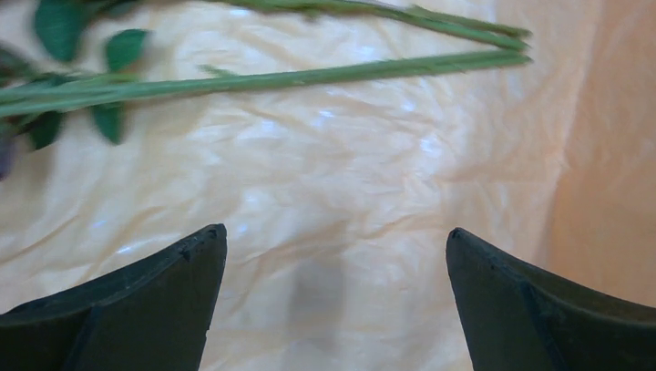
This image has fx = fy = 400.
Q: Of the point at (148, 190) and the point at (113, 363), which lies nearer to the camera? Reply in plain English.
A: Closer: the point at (113, 363)
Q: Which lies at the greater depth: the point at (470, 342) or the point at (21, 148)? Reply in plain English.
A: The farther one is the point at (21, 148).
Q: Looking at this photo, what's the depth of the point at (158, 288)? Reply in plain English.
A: About 0.096 m.
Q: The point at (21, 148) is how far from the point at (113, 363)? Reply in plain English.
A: Roughly 0.182 m.
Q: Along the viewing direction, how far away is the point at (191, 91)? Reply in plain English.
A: 0.212 m or so.
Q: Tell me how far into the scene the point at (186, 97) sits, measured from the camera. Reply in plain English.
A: About 0.212 m from the camera.
